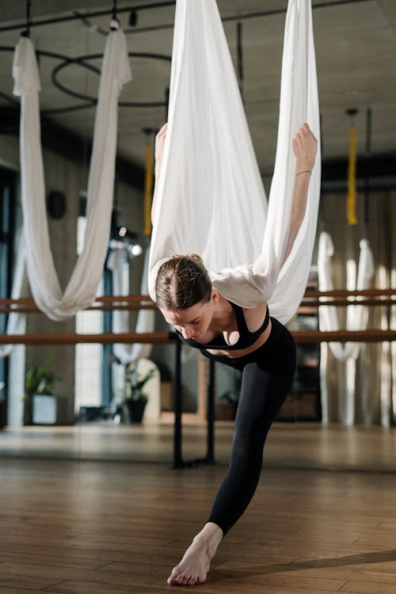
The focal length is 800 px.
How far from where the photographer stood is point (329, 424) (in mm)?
4336

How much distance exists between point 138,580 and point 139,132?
11.5ft

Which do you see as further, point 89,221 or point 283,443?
point 283,443

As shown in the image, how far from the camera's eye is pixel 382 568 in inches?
78.2

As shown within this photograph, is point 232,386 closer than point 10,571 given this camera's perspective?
No

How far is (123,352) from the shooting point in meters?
4.82

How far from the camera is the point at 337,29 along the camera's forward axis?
14.9ft

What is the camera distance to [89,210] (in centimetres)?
380

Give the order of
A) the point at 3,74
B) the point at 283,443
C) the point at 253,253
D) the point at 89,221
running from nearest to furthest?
the point at 253,253 < the point at 89,221 < the point at 283,443 < the point at 3,74

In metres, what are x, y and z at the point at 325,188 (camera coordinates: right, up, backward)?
(0.71, 0.60, -4.45)

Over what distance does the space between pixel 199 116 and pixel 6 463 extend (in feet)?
9.05

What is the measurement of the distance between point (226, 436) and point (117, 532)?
2.16 metres

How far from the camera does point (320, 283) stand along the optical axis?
14.1 ft

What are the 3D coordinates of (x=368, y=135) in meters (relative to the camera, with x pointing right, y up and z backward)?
(0.96, 0.91, -4.48)

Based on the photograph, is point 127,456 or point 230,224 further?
point 127,456

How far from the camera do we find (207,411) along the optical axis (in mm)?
4445

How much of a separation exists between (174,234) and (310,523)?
106 cm

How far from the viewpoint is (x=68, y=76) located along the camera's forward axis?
519 centimetres

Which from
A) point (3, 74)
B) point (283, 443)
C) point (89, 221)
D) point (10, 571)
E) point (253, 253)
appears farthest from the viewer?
point (3, 74)

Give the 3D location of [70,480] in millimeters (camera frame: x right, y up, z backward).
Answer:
(-605, -867, -3771)

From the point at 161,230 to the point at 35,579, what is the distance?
0.97 m

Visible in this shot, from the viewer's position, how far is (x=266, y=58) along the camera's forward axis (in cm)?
470

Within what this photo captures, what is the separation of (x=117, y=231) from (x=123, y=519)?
2.46 metres
